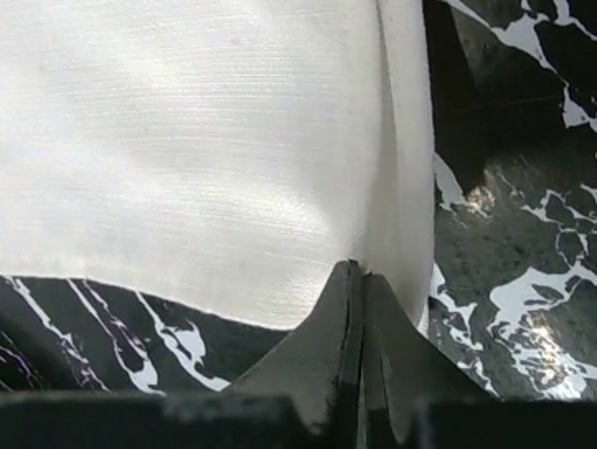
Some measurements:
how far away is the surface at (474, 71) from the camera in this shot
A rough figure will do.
Estimated at 5 in.

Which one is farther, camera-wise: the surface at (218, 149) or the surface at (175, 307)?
The surface at (175, 307) lies farther out.

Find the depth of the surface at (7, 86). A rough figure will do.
Somewhere near 8 in.

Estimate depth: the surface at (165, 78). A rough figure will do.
Approximately 7 in.

